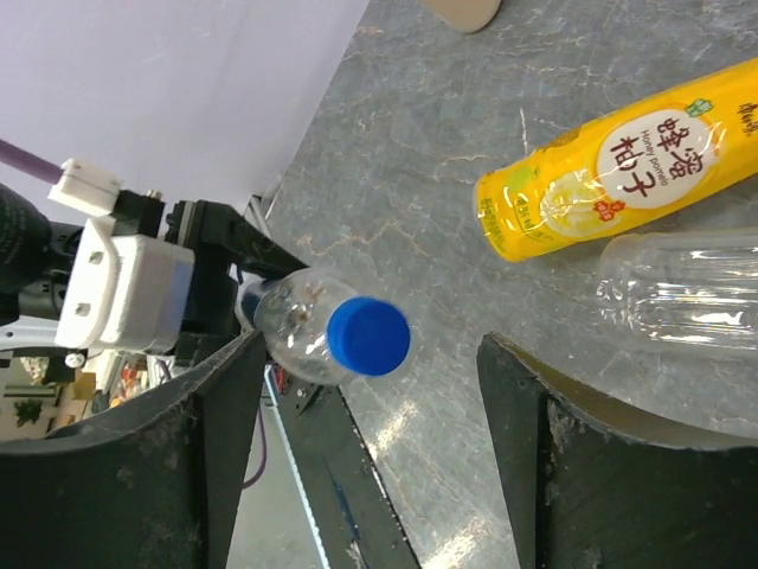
Can you estimate how wide the cap actually is? Round it.
~3 centimetres
In terms of distance to the camera, which is greater: the cap or the yellow juice bottle?
the yellow juice bottle
